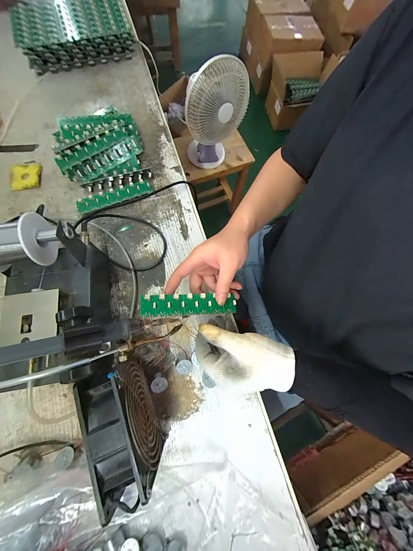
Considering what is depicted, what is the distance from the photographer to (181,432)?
11.70 inches

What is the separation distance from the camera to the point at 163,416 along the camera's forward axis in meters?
0.304

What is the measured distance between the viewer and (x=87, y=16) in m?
0.491

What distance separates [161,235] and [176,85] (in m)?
1.086

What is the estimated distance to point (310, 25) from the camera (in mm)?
1095

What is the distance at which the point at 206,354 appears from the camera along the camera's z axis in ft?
0.892

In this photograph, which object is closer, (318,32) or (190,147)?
(190,147)

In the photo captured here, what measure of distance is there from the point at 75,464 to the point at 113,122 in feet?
1.832

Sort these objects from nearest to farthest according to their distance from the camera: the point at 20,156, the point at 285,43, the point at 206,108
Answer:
1. the point at 20,156
2. the point at 206,108
3. the point at 285,43

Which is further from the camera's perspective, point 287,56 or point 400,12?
point 287,56

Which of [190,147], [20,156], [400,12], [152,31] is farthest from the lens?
[152,31]

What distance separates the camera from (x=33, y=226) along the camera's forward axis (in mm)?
253

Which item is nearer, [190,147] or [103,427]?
[103,427]

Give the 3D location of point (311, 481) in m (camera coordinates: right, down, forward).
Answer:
(0.242, 0.471, 0.473)

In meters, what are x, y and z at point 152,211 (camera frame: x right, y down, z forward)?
(-0.105, -0.123, 0.399)

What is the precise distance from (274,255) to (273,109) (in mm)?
1329

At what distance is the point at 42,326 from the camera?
24.4cm

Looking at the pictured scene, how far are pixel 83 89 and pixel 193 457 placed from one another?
0.756 meters

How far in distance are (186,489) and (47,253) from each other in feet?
1.180

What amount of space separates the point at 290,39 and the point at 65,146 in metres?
1.431

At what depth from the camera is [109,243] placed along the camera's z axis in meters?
0.380

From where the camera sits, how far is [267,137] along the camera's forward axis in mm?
1322

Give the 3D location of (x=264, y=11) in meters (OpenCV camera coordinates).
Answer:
(0.344, -1.550, 1.213)
